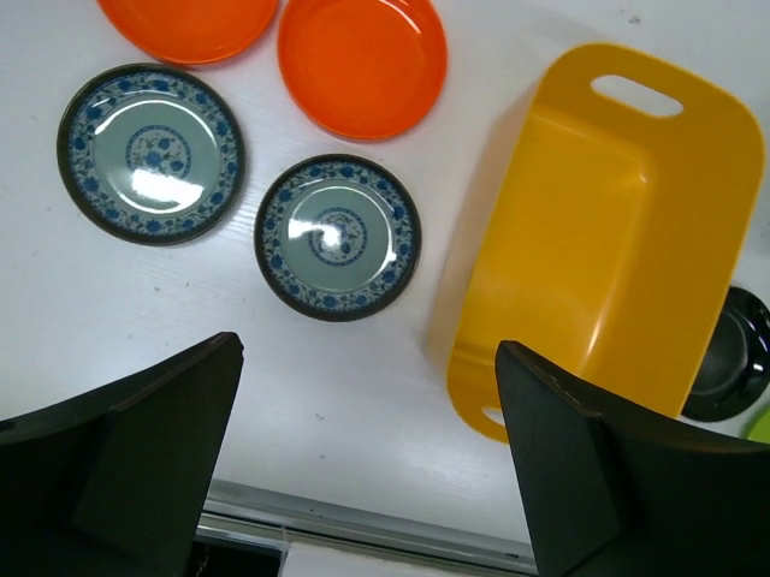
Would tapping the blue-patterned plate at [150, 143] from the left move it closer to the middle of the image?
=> Yes.
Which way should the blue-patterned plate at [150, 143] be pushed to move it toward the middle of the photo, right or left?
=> Right.
